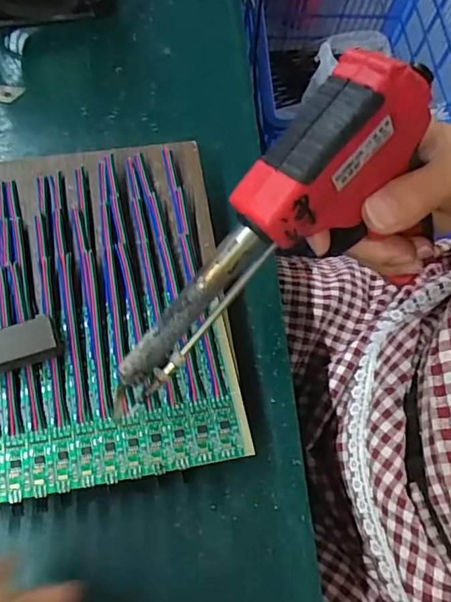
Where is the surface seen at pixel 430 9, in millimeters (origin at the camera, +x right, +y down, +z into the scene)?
(460, -659, 1239)

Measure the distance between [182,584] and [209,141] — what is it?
29.4cm

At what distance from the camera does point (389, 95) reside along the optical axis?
0.205 m

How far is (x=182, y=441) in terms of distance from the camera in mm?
260

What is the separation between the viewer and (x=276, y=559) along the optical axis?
26.8 centimetres

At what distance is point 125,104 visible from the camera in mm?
400

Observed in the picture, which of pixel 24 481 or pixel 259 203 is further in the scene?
pixel 24 481

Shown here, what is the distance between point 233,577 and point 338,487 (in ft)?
0.462

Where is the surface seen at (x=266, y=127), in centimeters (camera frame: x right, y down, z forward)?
(6.3, -27.3, 82.8)

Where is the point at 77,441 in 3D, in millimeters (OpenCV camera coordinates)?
(-77, 73, 255)

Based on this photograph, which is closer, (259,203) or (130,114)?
(259,203)

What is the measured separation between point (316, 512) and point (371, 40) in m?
1.339

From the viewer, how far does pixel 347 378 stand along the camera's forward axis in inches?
15.78

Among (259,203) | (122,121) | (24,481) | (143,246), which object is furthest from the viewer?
(122,121)

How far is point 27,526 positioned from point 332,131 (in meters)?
0.245

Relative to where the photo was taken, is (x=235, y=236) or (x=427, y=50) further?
(x=427, y=50)

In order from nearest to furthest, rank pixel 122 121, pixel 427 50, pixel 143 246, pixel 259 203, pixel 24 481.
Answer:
pixel 259 203 < pixel 24 481 < pixel 143 246 < pixel 122 121 < pixel 427 50

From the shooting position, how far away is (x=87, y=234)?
0.298m

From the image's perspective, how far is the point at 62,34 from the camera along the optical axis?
1.420 ft

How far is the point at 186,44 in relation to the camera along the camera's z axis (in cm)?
43.4

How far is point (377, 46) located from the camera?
4.580 feet

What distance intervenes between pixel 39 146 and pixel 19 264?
13.4cm

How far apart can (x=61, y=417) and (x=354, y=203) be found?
17.8 cm
